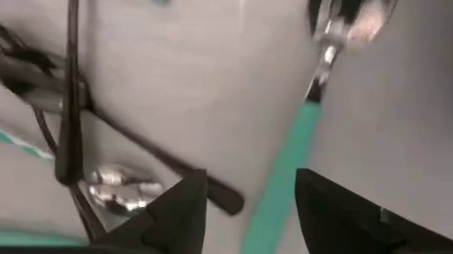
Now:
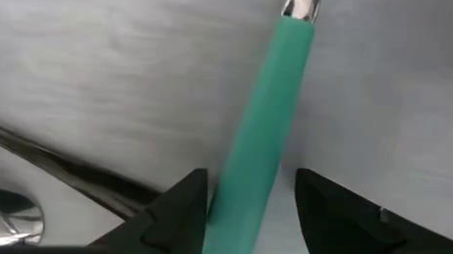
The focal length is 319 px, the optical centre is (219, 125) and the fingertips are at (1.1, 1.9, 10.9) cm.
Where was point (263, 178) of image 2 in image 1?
[287, 183]
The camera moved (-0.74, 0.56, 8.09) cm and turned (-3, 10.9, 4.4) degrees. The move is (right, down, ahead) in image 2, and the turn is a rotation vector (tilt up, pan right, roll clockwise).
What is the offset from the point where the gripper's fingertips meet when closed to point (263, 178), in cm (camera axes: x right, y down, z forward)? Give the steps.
Match in image 1: (287, 183)
Lens distortion: small
Without the rotation = (287, 183) rotated by (3, -10.9, -4.4) degrees = (229, 162)
Parallax in x = 229 − 263 = -34 px
Pixels from centre = 229 − 219 = 10 px
Depth = (focal length × move right − pixels from centre × move ahead) / parallax = (319 × (-0.74) − 10 × 8.09) / (-34) = (-236.06 − 80.9) / (-34) = -316.96 / (-34) = 9.3 cm
Right of the camera = (x − centre x) × depth / focal length = (263 − 219) × 9.3 / 319 = 1.3 cm
Down from the camera = (y − centre y) × depth / focal length = (178 − 125) × 9.3 / 319 = 1.5 cm
Offset = (right, down, depth) − fingertips = (1.3, 1.5, 9.3) − (1.1, 1.9, 10.9) = (0.2, -0.4, -1.6) cm
Would closing now pinch that exact spot? yes
